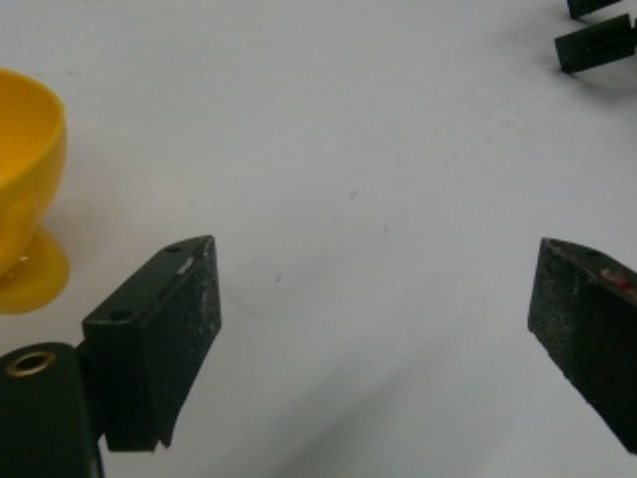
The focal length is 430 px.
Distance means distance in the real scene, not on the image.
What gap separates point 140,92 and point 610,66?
0.296m

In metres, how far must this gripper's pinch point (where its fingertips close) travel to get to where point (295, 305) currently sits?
0.053

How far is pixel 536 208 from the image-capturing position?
20.0 cm

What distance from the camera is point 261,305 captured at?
0.516 feet

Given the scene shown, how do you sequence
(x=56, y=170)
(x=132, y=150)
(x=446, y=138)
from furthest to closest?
1. (x=446, y=138)
2. (x=132, y=150)
3. (x=56, y=170)

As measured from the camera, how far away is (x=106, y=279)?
157 millimetres

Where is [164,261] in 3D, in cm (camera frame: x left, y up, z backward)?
(3.0, -0.4, -8.4)

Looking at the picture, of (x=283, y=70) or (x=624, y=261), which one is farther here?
(x=283, y=70)

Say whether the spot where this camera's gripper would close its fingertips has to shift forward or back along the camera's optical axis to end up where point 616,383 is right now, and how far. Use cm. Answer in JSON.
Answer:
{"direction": "back", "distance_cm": 4.2}

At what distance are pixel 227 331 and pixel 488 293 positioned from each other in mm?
102

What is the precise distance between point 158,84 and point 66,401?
198 millimetres

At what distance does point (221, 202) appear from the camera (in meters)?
0.182

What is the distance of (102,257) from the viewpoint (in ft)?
0.529

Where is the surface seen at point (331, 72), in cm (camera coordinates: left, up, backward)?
(-0.7, 9.3, -24.2)

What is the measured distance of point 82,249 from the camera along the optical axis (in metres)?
0.162

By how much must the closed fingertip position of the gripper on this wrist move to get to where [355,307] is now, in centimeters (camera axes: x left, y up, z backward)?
(0.0, -1.8, -4.8)

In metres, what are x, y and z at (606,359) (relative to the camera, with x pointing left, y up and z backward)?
(-0.050, -0.021, -0.073)

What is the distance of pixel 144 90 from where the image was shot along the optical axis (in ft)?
0.707

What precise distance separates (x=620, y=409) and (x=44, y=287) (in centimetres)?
16.1

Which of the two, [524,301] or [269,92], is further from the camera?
[269,92]

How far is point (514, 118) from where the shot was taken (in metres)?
0.238

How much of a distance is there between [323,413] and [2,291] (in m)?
0.109

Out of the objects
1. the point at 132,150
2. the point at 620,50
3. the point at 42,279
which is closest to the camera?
the point at 42,279

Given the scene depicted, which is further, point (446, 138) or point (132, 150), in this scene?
point (446, 138)

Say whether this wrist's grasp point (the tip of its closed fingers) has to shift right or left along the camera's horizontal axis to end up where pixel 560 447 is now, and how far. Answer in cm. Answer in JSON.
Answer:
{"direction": "right", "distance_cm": 6.7}

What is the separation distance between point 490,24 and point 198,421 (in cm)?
30.5

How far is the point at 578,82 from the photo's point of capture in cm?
26.7
